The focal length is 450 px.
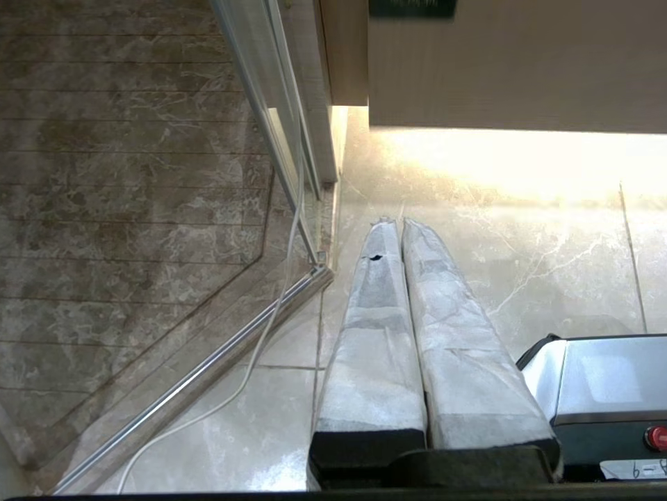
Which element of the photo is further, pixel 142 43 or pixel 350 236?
pixel 142 43

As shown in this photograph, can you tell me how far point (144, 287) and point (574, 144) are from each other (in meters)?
0.884

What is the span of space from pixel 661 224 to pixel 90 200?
1.101 meters

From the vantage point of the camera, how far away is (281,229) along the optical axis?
864mm

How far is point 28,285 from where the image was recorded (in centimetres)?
83.0

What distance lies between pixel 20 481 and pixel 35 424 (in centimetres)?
8.3

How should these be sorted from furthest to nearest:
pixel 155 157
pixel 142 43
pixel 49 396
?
pixel 142 43 > pixel 155 157 > pixel 49 396

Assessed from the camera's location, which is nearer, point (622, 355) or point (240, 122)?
point (622, 355)

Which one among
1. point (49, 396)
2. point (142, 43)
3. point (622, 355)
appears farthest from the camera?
point (142, 43)

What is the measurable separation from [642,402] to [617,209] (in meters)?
0.478

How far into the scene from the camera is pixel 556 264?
819 mm

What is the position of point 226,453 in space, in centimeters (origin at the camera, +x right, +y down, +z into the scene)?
(-17.1, 32.3, 72.2)

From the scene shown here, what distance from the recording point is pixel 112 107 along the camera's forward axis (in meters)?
0.986

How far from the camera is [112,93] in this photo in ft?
3.283

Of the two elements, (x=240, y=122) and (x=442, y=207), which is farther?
(x=240, y=122)

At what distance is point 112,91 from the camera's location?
3.288 feet

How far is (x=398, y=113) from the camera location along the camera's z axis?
0.711 metres

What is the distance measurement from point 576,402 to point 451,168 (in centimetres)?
53.1

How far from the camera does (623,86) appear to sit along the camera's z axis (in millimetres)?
614

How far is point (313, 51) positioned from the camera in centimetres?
55.4

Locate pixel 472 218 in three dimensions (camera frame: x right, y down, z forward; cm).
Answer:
(26.7, -6.1, 86.3)

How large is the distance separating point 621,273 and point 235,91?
2.808 ft

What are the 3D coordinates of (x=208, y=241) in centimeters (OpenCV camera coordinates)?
(-23.4, -1.7, 85.3)
